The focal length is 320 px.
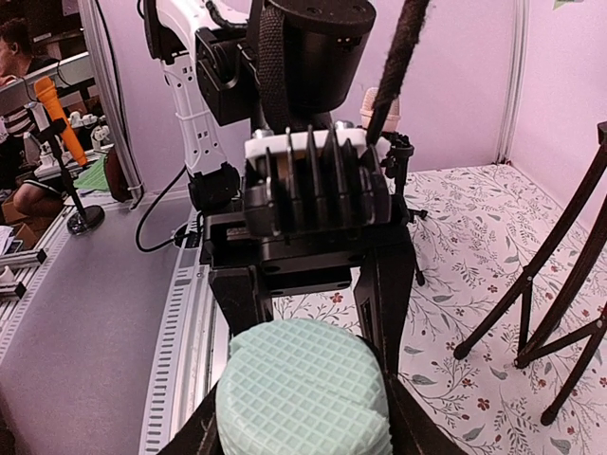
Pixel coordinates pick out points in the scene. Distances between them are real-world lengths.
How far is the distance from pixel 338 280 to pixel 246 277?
0.056m

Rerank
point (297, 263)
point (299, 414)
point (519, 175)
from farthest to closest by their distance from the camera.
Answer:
point (519, 175), point (297, 263), point (299, 414)

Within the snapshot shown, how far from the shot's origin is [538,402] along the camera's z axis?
0.285m

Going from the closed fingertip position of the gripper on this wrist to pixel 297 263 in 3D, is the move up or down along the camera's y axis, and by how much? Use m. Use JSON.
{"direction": "up", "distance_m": 0.036}

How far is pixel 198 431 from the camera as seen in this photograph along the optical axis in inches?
2.48

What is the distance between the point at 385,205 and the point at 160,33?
421 millimetres

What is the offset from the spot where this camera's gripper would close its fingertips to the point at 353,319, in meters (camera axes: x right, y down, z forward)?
(0.066, 0.079, 0.340)

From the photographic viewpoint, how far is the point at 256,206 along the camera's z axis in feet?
0.245

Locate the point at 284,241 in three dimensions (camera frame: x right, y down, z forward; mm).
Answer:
(-9, 7, 142)

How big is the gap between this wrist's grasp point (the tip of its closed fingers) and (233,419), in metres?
0.038

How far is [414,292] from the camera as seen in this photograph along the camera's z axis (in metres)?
0.460

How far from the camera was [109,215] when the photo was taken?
0.720 meters

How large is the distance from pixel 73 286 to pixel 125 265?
4.85 inches

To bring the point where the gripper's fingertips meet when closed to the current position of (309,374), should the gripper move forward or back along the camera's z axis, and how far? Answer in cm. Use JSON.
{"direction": "back", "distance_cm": 2.3}

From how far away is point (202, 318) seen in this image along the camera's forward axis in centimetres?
45.2

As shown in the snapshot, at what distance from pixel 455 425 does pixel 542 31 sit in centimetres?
84.8

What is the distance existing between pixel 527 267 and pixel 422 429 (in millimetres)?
272

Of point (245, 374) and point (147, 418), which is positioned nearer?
point (245, 374)

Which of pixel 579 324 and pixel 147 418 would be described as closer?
pixel 147 418

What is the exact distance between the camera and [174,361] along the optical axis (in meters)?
0.391

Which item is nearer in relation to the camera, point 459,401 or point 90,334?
point 459,401

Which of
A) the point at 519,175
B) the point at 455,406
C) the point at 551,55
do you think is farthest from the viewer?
the point at 519,175

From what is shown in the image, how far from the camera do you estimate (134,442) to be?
0.292m

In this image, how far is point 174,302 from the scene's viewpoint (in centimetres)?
47.9

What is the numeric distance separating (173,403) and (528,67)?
102.2 cm

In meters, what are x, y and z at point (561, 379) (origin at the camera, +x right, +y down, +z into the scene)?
(0.337, 0.203, 0.299)

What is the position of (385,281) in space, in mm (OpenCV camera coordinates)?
(35, 24, 138)
